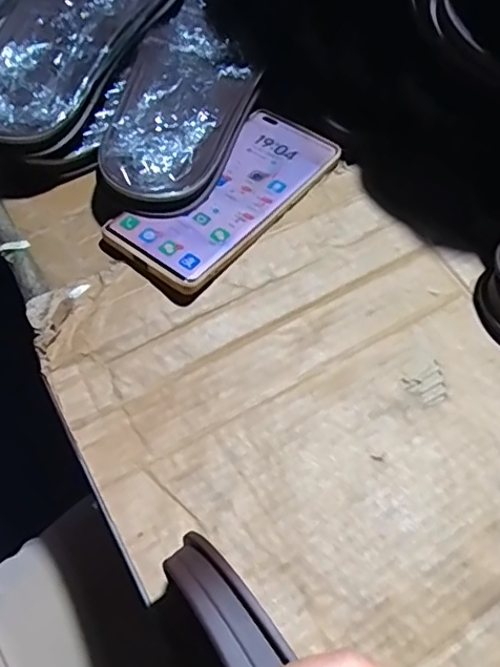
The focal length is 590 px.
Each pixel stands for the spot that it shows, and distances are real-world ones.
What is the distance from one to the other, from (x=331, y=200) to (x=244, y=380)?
14.6 centimetres

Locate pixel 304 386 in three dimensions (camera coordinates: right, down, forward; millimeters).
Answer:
(31, 30, 340)

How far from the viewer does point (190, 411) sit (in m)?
0.33

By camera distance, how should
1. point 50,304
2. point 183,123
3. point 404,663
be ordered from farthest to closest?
point 183,123
point 50,304
point 404,663

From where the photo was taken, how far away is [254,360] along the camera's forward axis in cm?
34.5

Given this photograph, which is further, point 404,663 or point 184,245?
point 184,245

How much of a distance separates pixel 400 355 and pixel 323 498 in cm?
10.1

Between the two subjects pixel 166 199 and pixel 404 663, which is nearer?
pixel 404 663

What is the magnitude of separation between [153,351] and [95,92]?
0.623 feet

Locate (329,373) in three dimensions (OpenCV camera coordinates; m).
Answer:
(0.046, 0.023, 0.344)

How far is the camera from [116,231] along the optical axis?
1.189ft

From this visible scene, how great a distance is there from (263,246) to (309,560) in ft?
0.61

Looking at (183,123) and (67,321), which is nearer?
(67,321)

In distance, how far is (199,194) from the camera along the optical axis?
0.37 meters

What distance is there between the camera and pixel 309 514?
0.984ft

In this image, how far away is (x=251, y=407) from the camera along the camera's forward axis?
33.2cm

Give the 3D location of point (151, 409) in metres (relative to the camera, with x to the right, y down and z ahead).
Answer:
(-0.054, 0.041, 0.325)

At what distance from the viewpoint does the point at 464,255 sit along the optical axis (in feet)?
1.29

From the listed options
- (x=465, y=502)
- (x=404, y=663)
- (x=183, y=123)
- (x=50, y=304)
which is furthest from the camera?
(x=183, y=123)

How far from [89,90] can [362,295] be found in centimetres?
22.7

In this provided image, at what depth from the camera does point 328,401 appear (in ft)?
1.10

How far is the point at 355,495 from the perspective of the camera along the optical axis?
0.31 m
